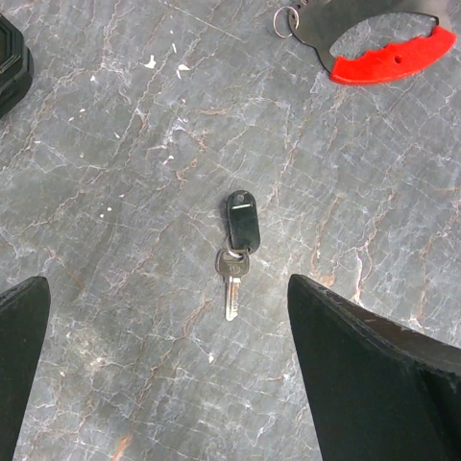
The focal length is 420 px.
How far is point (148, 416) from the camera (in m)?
0.295
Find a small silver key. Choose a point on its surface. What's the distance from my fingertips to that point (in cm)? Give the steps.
Where the fingertips would meet: at (166, 283), depth: about 14.9 cm
Small silver key: at (231, 261), depth: about 31.0 cm
Forward = object depth - fingertip depth = 31.0 - 14.9 = 16.1 cm
Right of the fingertips: about 4.7 cm
Down from the fingertips: about 0.4 cm
Total distance = sqrt(forward^2 + right^2 + down^2) = sqrt(16.1^2 + 4.7^2 + 0.4^2) = 16.8 cm
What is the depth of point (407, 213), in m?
0.331
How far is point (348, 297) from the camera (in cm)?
31.9
